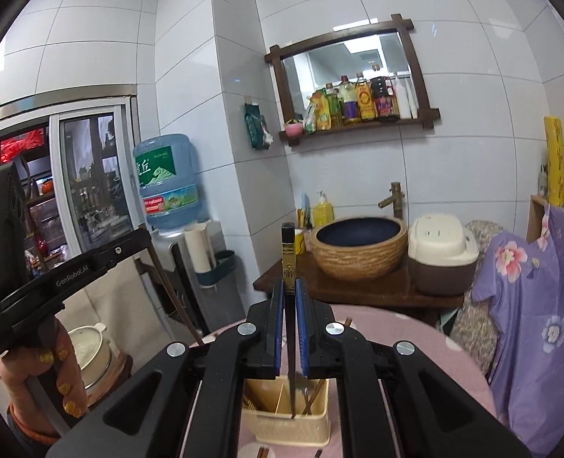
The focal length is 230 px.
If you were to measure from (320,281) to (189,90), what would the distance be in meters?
0.996

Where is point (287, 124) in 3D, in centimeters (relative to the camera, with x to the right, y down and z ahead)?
(2.3, -49.6, 100.6)

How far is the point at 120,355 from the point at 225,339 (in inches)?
29.14

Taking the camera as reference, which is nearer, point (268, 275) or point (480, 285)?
point (480, 285)

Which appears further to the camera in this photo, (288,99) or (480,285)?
(288,99)

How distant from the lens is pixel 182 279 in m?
0.807

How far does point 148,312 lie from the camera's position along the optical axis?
37.84 inches

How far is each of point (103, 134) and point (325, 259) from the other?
1.190 m

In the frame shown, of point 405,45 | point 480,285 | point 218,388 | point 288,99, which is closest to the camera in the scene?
point 218,388

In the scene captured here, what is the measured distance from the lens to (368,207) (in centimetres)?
103.7

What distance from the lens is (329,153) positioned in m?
1.045

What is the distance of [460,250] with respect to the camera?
47.6 cm

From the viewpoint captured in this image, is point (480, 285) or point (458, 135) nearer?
point (480, 285)

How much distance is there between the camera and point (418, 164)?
33.53 inches

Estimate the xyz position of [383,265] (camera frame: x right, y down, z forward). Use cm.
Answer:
(33.5, 12.2, 69.8)

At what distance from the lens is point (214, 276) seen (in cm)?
82.9

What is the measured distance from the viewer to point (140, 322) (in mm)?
906

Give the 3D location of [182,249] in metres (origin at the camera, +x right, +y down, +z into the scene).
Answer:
(-0.375, 0.078, 0.805)

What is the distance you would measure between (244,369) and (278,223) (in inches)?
40.68

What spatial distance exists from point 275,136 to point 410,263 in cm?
84.9

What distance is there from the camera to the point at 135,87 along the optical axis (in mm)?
844

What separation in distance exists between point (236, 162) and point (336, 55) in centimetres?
71.5

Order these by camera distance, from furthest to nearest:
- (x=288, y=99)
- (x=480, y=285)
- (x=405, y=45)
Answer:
(x=288, y=99) > (x=405, y=45) > (x=480, y=285)
